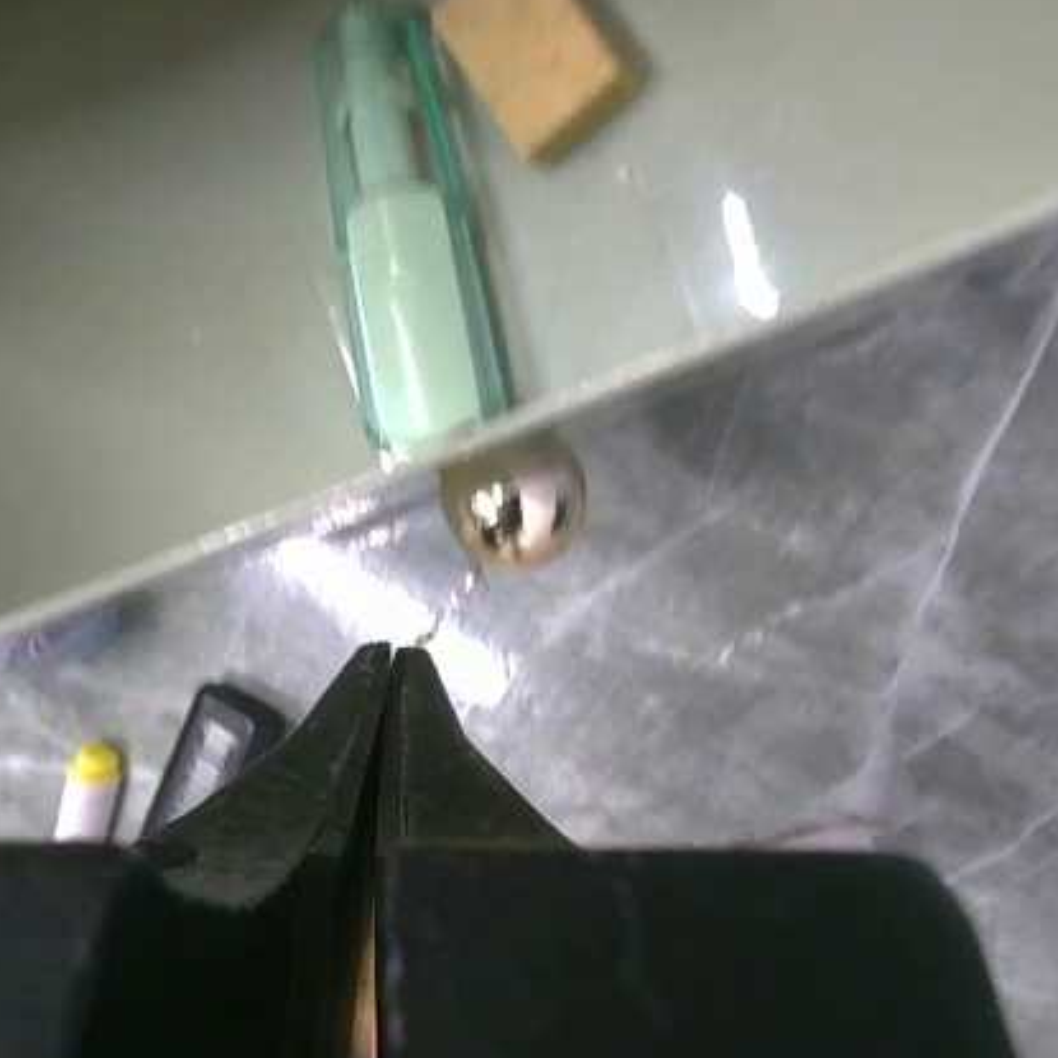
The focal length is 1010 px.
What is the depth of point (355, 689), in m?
0.12
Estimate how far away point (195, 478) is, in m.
0.21
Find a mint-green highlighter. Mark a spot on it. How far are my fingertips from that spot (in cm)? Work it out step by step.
Where the fingertips would meet: pixel (391, 670), depth ≈ 14.9 cm
Mint-green highlighter: pixel (427, 365), depth ≈ 19.0 cm
Ahead = object depth − fingertip depth = 19.0 − 14.9 = 4.1 cm
Right of the fingertips ≈ 0.5 cm
Down from the fingertips ≈ -5.2 cm
Straight-line distance = √(ahead² + right² + down²) = √(4.1² + 0.5² + (-5.2)²) = 6.6 cm
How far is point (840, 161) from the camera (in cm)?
18.8
